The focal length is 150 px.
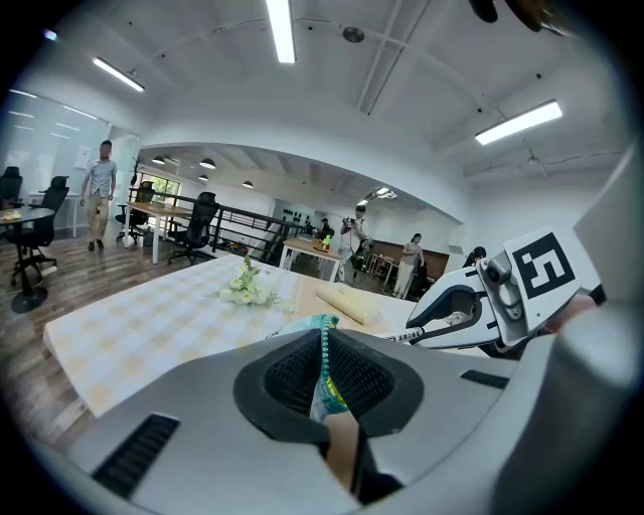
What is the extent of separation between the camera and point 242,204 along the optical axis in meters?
4.724

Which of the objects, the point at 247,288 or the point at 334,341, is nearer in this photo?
the point at 334,341

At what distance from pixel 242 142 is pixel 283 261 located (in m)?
2.611

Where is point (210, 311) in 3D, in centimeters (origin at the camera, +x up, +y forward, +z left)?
(-13.4, 31.3, 27.0)

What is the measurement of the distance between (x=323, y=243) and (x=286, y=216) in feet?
9.646

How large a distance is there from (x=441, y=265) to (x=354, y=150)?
3422 mm

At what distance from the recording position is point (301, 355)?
80 millimetres

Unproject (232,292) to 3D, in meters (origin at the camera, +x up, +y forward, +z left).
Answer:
(-0.095, 0.367, 0.235)

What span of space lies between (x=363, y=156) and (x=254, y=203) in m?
3.780

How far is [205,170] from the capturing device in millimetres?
4136

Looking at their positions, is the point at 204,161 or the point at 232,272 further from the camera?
the point at 204,161

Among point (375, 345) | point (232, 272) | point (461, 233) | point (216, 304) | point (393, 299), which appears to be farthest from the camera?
point (461, 233)

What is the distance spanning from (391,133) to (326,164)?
156.8 cm

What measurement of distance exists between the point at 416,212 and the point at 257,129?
199.10 inches

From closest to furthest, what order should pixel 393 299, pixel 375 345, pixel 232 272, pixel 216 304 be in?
1. pixel 375 345
2. pixel 216 304
3. pixel 232 272
4. pixel 393 299

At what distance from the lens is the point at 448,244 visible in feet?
10.530

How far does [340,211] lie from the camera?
508.6cm

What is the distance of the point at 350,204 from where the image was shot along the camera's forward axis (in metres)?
5.041

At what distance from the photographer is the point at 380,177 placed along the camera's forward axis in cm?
266.3

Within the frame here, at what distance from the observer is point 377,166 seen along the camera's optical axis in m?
2.616

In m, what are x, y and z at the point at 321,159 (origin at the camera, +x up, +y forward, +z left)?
(1.833, 2.571, -0.004)

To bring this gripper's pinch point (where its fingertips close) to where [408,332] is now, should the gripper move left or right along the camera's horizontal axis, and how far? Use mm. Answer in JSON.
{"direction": "right", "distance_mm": 100}

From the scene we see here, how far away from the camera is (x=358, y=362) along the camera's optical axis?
7.0cm

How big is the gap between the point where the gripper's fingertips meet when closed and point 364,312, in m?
0.411

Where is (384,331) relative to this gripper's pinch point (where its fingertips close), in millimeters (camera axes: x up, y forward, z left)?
(-198, 349, -205)

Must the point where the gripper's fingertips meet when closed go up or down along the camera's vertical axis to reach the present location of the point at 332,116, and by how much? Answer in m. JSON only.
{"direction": "up", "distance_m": 2.838}
